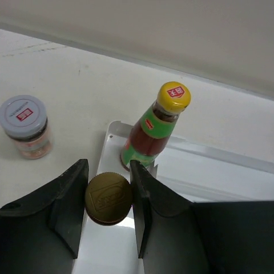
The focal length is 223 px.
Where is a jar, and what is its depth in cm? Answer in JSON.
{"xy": [24, 126], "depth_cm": 29.0}
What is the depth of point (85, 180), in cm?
13.7
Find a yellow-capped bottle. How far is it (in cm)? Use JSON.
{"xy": [153, 128], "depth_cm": 25.8}
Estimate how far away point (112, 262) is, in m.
0.32
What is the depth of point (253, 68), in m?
0.49
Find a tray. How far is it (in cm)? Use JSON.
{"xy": [222, 177], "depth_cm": 40.3}
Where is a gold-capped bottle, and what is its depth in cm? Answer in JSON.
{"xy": [107, 197], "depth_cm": 12.4}
